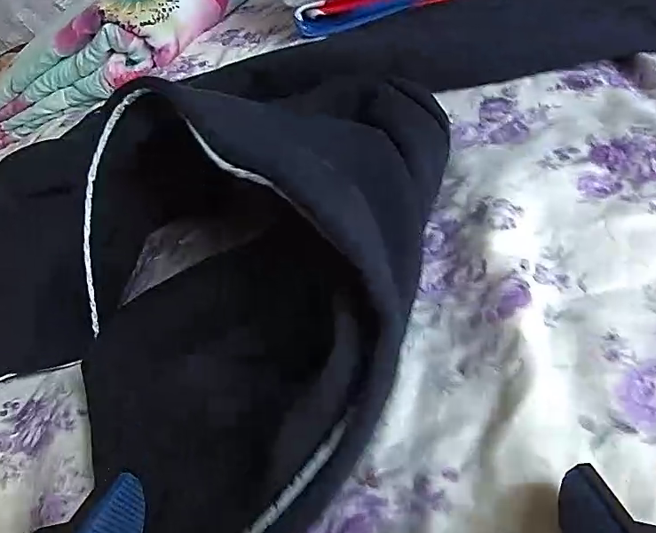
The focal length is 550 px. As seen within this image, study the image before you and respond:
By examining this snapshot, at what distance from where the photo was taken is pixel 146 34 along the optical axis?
542 millimetres

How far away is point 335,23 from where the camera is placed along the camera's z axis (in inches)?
18.03

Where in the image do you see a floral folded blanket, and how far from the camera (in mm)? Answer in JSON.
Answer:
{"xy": [138, 17], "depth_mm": 534}

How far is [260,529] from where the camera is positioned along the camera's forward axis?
116 mm

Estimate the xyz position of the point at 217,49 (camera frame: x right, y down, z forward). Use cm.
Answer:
(-11.5, -22.8, 53.2)

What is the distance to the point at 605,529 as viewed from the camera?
0.080 metres

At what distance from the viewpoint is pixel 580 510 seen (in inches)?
3.55

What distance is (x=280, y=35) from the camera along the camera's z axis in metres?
0.499

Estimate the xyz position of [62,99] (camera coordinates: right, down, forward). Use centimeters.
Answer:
(-34.9, -22.7, 64.1)

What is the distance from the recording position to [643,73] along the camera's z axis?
207mm

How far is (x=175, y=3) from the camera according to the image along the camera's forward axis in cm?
55.6
